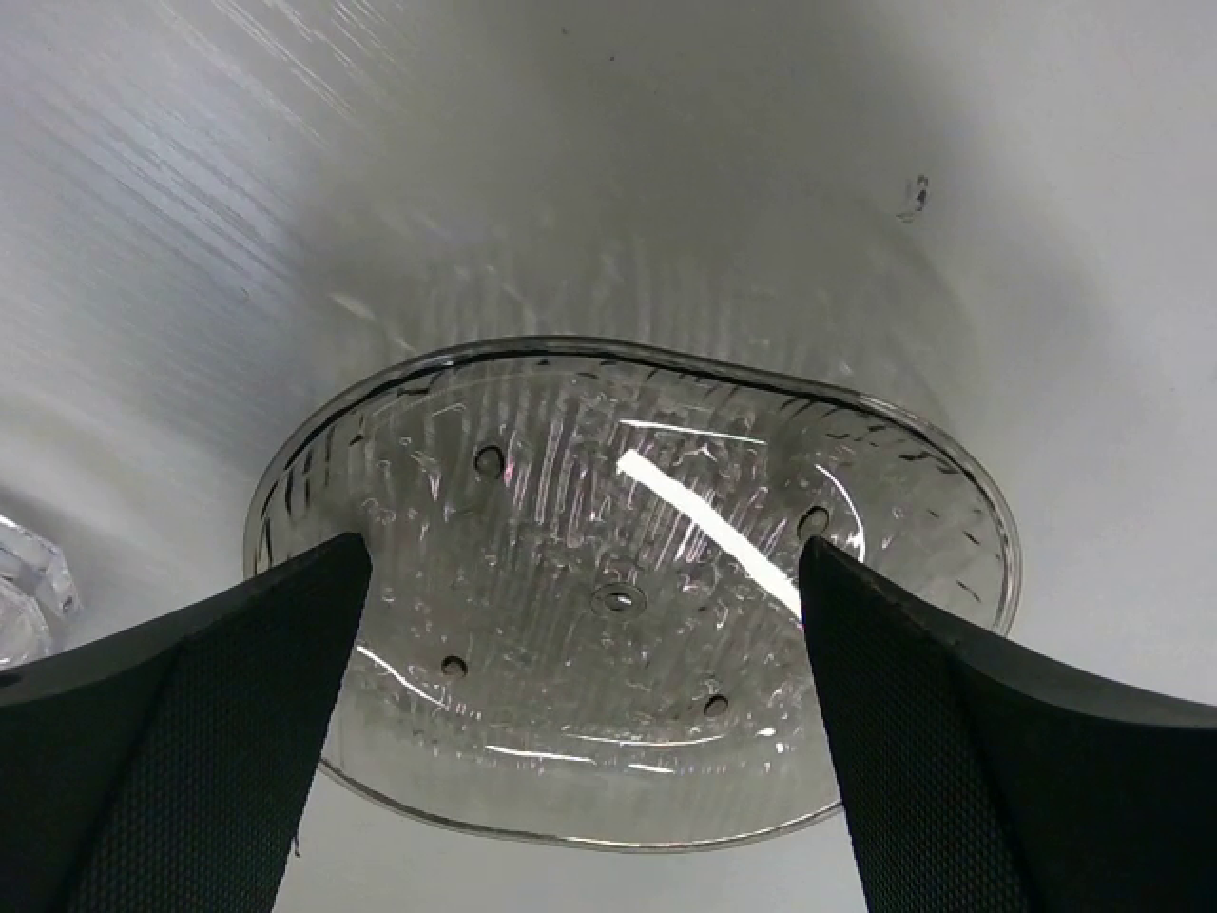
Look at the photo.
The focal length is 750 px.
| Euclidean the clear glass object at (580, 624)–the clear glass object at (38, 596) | 11.1 cm |
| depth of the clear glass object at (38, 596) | 15.1 cm |
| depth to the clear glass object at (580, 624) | 16.1 cm |
